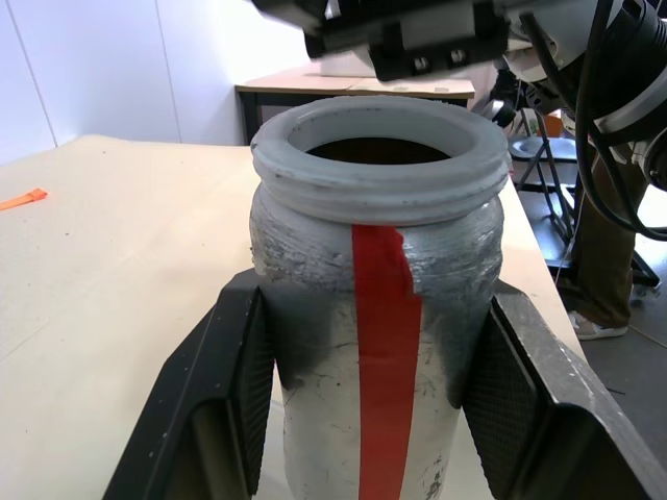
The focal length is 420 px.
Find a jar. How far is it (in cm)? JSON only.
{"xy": [376, 216], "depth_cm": 5.7}
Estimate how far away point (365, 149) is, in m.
0.085
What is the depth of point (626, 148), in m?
0.246
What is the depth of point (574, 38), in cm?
19.0
